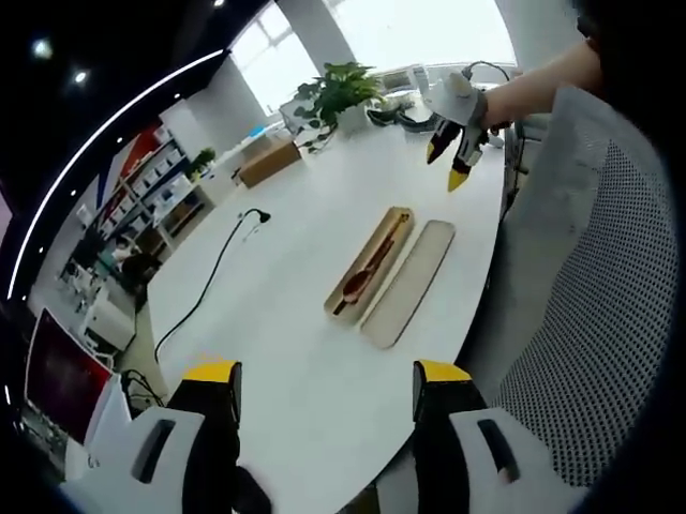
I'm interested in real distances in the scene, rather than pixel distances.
range the spot at (x=331, y=138) to the spot at (x=429, y=201): 0.779 metres.
the spot at (x=283, y=140) ↔ the spot at (x=304, y=227) distance: 0.698 metres.
the spot at (x=385, y=425) vs the spot at (x=331, y=138) closest: The spot at (x=385, y=425).
distance from camera to the spot at (x=283, y=140): 0.992 metres.
more distant of the spot at (x=357, y=69) / the spot at (x=429, y=201): The spot at (x=357, y=69).
the spot at (x=304, y=227) depth: 0.548 metres.
camera range to the spot at (x=268, y=421): 0.258 metres.
